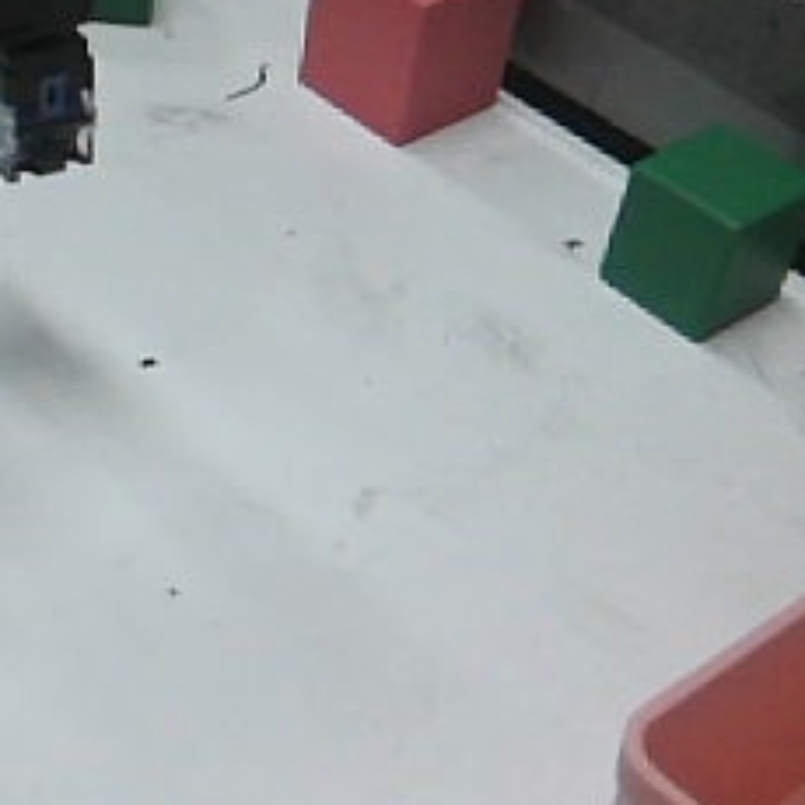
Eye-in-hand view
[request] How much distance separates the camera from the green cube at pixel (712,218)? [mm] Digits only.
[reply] 594
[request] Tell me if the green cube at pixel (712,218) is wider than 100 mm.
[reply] nope
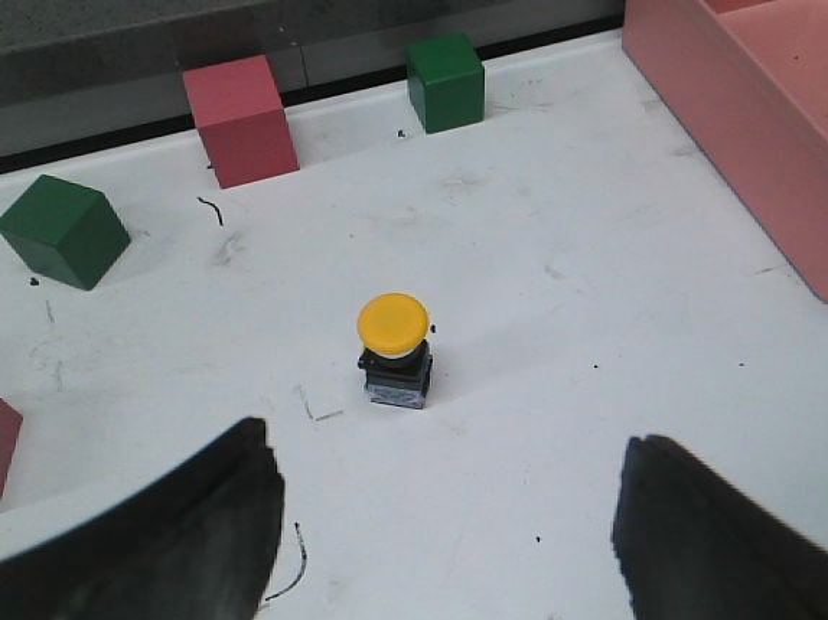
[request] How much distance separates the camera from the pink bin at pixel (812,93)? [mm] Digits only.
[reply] 578
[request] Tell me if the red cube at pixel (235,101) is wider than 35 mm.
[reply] yep
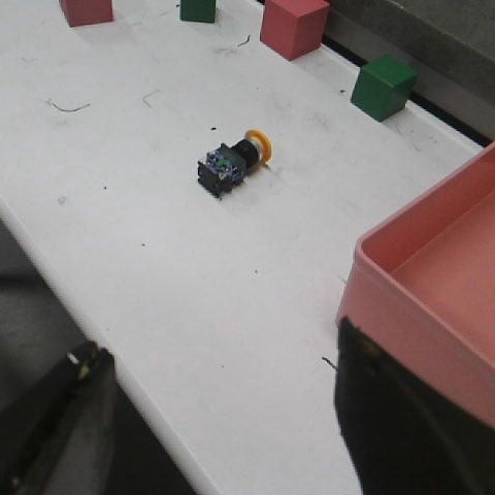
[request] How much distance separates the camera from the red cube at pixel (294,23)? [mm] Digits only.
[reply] 632
